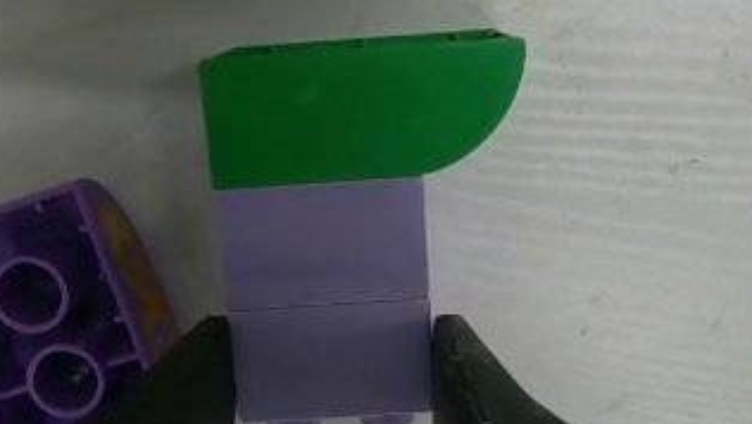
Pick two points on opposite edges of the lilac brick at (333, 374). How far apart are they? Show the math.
True size: about 1.8 cm
Edge pixels: (329, 305), (337, 419)
Apparent size = sqrt((337 - 329)^2 + (419 - 305)^2) = 114 px
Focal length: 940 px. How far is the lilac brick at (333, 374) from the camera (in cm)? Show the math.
Distance from the camera = focal length * true size / apparent size = 940 * 1.8 / 114 = 14.8 cm
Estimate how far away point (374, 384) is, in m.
0.146
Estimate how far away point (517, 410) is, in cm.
10.1
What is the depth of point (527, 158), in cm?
17.1
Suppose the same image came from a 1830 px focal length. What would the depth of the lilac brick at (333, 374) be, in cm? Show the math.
Distance from the camera = focal length * true size / apparent size = 1830 * 1.8 / 114 = 28.9 cm
